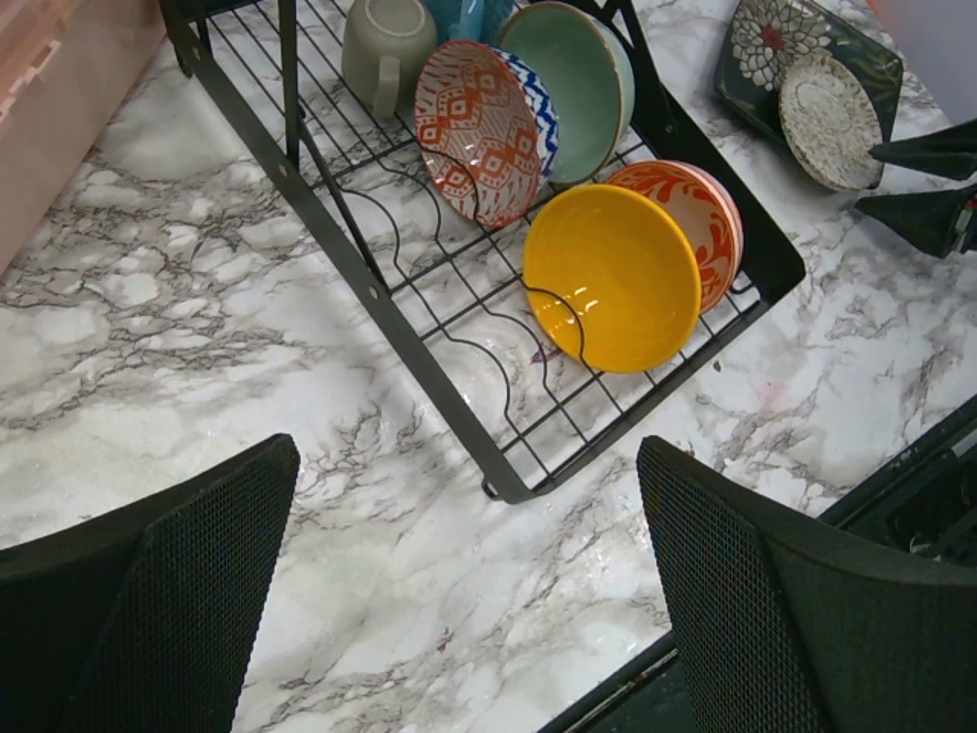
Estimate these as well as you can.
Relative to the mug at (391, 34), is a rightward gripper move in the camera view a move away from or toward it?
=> away from
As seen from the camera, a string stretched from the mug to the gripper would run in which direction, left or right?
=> right
